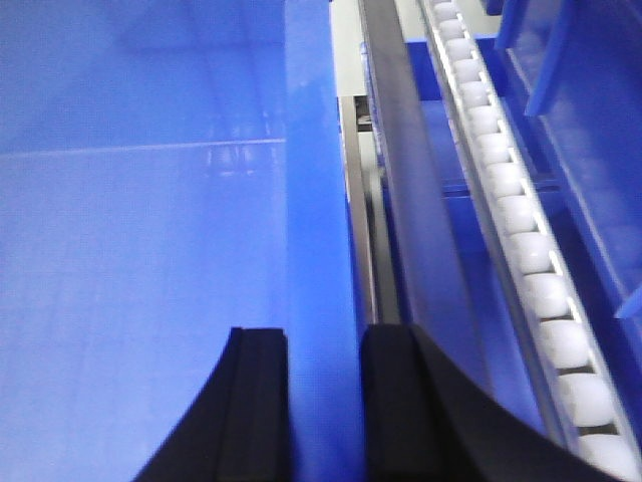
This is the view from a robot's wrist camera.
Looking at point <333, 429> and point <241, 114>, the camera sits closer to point <333, 429>.
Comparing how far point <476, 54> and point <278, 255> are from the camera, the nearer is point <278, 255>.
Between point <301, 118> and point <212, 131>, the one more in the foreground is point <301, 118>.
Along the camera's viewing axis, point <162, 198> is 308 mm out.
